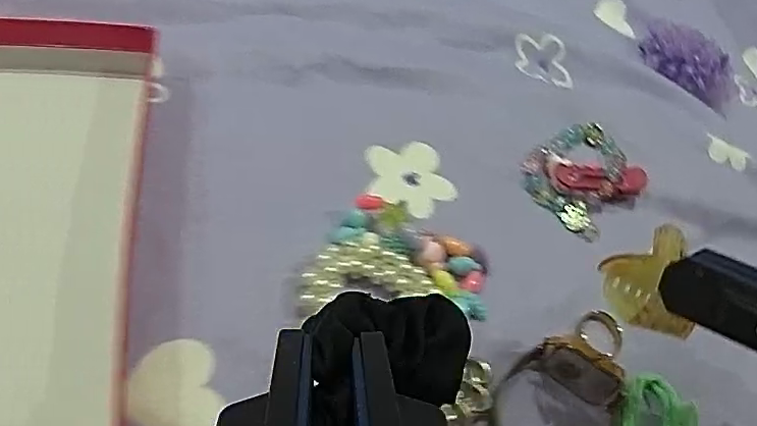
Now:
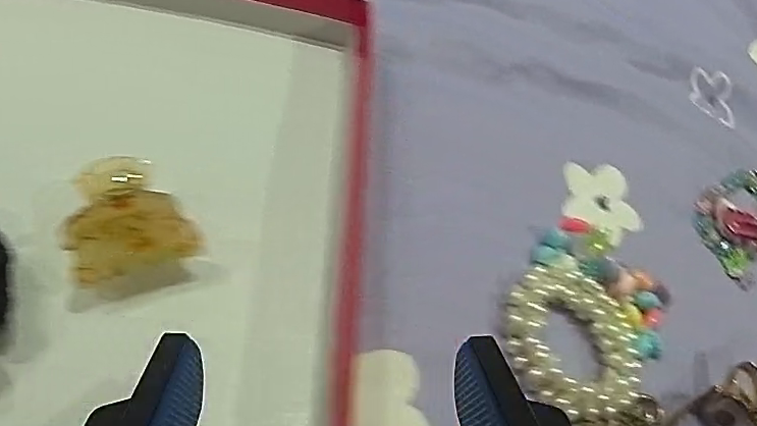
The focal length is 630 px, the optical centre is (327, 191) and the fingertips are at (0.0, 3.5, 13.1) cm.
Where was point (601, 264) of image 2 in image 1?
[403, 236]
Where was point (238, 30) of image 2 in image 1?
[49, 75]
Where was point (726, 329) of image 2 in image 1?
[568, 282]
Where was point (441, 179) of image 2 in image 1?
[234, 180]
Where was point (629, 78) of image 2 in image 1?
[440, 58]
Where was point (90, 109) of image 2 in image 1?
out of view
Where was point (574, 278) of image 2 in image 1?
[370, 253]
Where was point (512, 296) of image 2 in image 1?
[304, 276]
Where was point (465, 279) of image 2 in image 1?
[259, 268]
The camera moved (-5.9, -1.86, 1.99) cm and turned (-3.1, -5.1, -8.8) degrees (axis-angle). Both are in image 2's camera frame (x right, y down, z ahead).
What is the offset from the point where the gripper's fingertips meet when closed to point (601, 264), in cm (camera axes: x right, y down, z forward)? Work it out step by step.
Same point in image 1: (403, 236)
Lens distortion: too large to triangulate
Depth by eye ≈ 23.8 cm
Right of the camera ≈ 11.2 cm
Down from the camera ≈ 3.0 cm
Offset = (right, down, depth) - fingertips = (11.2, 3.0, 23.8) - (0.0, 3.5, 13.1) = (11.2, -0.5, 10.7) cm
Would the fingertips close on that exact spot? no
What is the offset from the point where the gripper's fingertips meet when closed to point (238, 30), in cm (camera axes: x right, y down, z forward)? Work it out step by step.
Same point in image 1: (49, 75)
Lens distortion: too large to triangulate
Depth by eye ≈ 27.0 cm
Right of the camera ≈ -3.9 cm
Down from the camera ≈ -7.1 cm
Offset = (right, down, depth) - fingertips = (-3.9, -7.1, 27.0) - (0.0, 3.5, 13.1) = (-3.9, -10.6, 13.9) cm
Would the fingertips close on that exact spot? no
